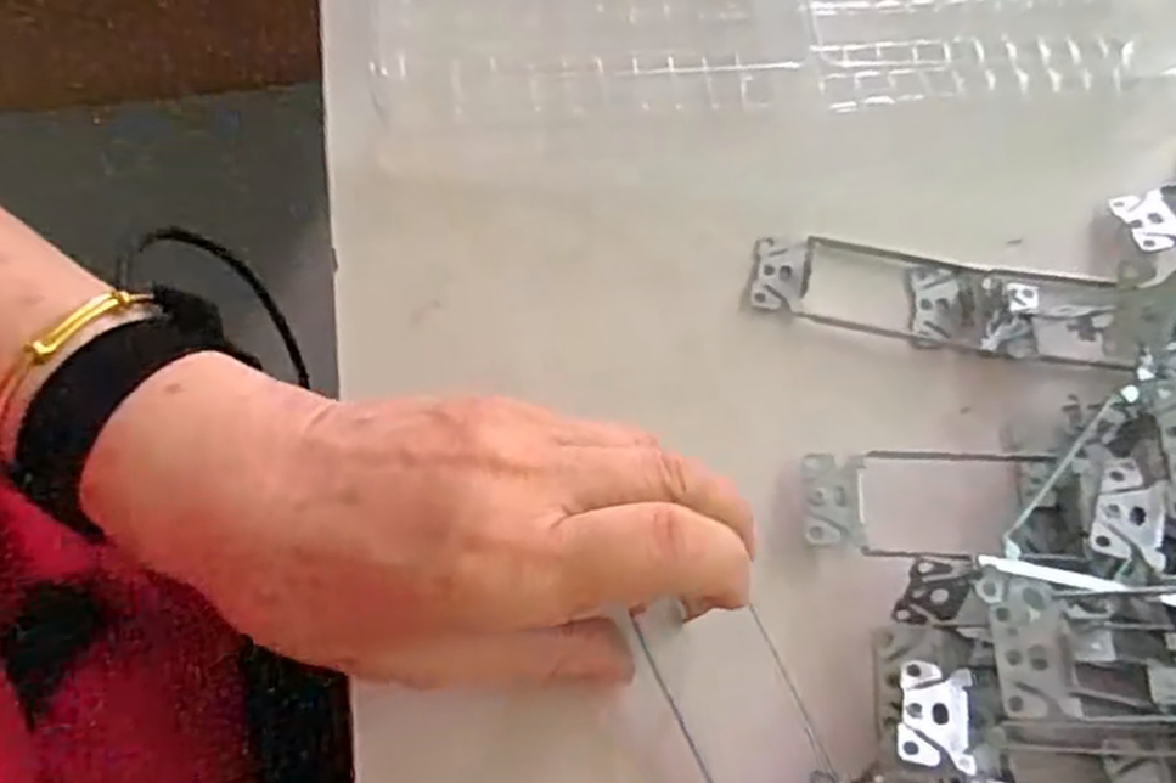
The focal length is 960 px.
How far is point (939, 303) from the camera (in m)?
0.354
